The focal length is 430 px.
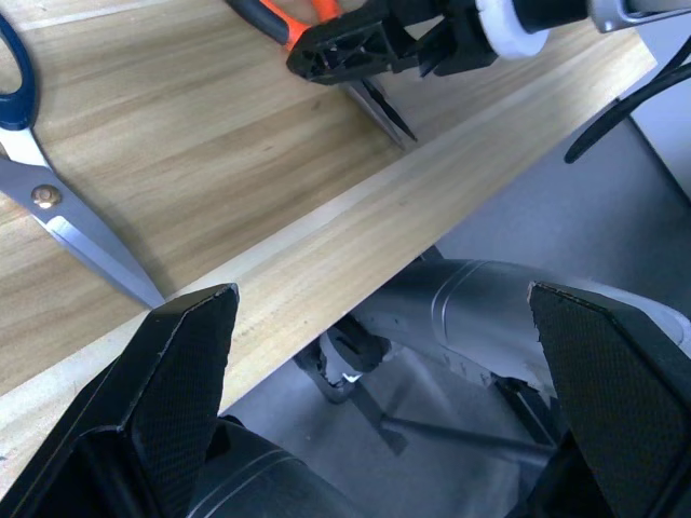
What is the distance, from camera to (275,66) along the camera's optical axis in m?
0.246

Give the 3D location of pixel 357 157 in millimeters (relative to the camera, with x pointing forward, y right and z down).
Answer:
(256, 10, -62)

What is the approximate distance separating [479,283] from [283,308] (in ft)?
0.661

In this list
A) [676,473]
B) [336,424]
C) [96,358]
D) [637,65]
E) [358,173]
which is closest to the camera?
[676,473]

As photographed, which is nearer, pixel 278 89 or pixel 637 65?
pixel 278 89

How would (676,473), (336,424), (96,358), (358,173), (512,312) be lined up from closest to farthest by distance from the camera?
(676,473), (96,358), (358,173), (512,312), (336,424)

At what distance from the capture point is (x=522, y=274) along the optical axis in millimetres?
344

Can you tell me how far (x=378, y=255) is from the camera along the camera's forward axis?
0.243 metres

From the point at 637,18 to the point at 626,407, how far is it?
0.499 feet

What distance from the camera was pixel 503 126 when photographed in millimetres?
322

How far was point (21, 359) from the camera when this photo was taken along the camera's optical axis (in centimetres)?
16.8

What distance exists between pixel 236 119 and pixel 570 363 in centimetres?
20.0

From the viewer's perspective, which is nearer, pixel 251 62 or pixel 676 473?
pixel 676 473

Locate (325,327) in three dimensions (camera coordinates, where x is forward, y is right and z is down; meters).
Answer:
(0.217, -0.008, 0.035)

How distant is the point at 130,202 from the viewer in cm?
19.4

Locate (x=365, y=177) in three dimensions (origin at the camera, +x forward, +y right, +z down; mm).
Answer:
(254, 14, -49)

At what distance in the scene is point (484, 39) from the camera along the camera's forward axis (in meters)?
0.183

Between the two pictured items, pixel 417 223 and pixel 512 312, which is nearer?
pixel 417 223

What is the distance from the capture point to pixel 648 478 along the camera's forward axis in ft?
0.211

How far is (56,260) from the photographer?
178mm

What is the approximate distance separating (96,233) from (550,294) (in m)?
0.171

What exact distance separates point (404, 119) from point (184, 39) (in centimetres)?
13.8

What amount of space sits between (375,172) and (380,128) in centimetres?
3.1
